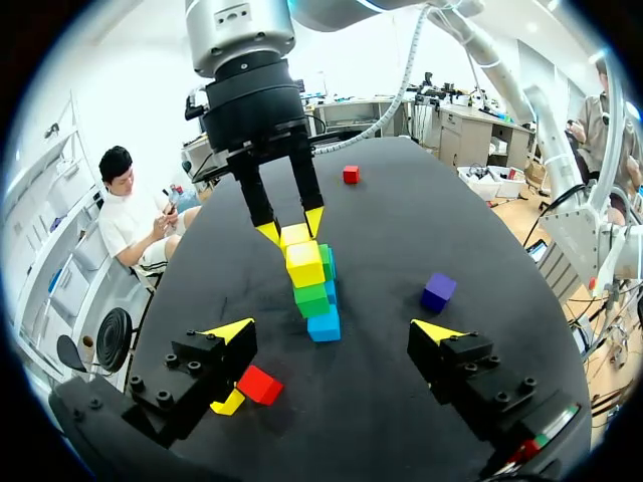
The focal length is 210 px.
For this image, determine the depth of the spot at <251, 324>.

around 10.1 cm

If you measured from the camera, would the spot at <461, 238> or the spot at <342, 204> be closer?

the spot at <461, 238>

Depth-wise, the spot at <297, 206> or the spot at <335, 299>: which comes first?

the spot at <335, 299>

Please tell me the depth of the spot at <370, 417> as seen from the camera.

around 15.1 cm

Work out how far the spot at <341, 78> is from the camera's viewpoint.

around 218.3 cm

